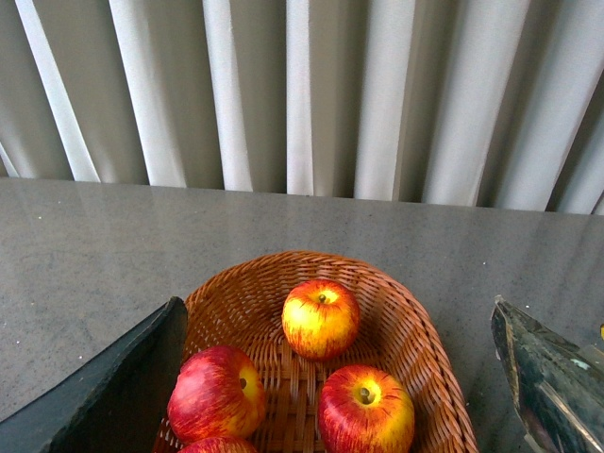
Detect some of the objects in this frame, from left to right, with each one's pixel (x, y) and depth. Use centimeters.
red yellow apple: [218, 391], 25.6 cm
brown wicker basket: [240, 306], 40.3 cm
red yellow apple: [321, 318], 33.1 cm
red yellow apple: [362, 409], 25.9 cm
white curtain: [499, 104], 58.1 cm

